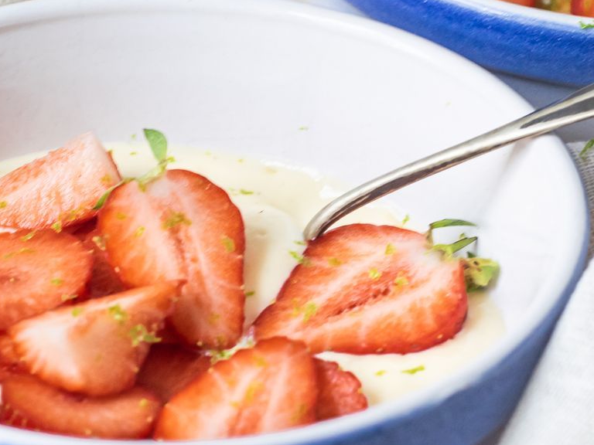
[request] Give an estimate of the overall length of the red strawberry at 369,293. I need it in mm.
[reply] 36 mm
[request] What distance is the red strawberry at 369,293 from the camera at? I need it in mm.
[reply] 410 mm
